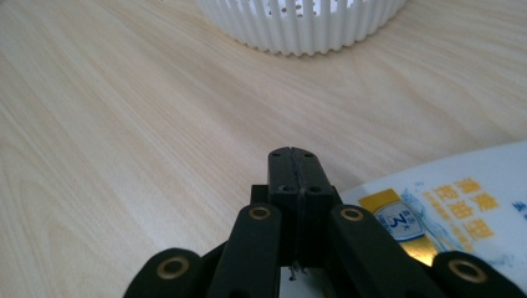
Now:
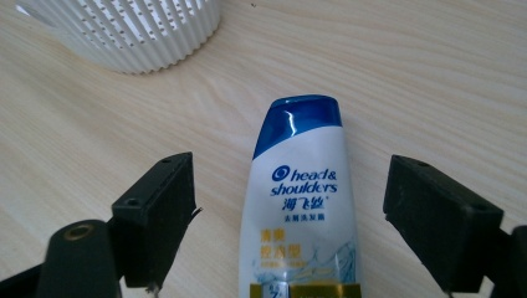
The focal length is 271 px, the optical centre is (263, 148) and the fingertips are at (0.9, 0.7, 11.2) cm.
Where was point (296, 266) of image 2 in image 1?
out of view
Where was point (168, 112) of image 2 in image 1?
[340, 109]
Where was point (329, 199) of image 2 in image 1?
out of view
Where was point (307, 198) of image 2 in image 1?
out of view
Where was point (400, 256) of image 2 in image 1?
out of view
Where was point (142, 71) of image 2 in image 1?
[303, 52]
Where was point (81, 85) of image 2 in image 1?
[221, 66]
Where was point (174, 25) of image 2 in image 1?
out of view
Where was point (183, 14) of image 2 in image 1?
out of view
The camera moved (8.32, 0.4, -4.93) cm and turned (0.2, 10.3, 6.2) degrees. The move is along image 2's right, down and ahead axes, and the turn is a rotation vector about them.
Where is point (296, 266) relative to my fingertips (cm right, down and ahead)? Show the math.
Same point in image 1: out of view, so can't triangulate
Estimated depth ≈ 12.1 cm
Right of the camera = (x − centre x) × depth ÷ focal length = (296 − 263) × 12.1 ÷ 271 = 1.5 cm
Down from the camera = (y − centre y) × depth ÷ focal length = (266 − 148) × 12.1 ÷ 271 = 5.3 cm
Offset = (right, down, depth) − fingertips = (1.5, 5.3, 12.1) − (0.9, 0.7, 11.2) = (0.6, 4.6, 0.9) cm
Between the fingers? no
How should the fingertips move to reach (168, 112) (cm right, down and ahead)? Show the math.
Same point in image 1: (340, 109)
Lens distortion: small
Without the rotation = (340, 109) rotated by (-0.2, -10.3, -6.2) degrees = (285, 106)
Parallax in x = 285 − 168 = 117 px
Pixels from centre = 285 − 263 = 22 px
Depth = (focal length × move right − pixels from centre × move ahead) ÷ parallax = (271 × 8.32 − 22 × (-4.93)) ÷ 117 = (2254.72 − (-108.46)) ÷ 117 = 2363.18 ÷ 117 = 20.2 cm
Right of the camera = (x − centre x) × depth ÷ focal length = (168 − 263) × 20.2 ÷ 271 = -7.1 cm
Down from the camera = (y − centre y) × depth ÷ focal length = (112 − 148) × 20.2 ÷ 271 = -2.7 cm
Offset = (right, down, depth) − fingertips = (-7.1, -2.7, 20.2) − (0.9, 0.7, 11.2) = (-8.0, -3.4, 9.0) cm
Between the fingers? no
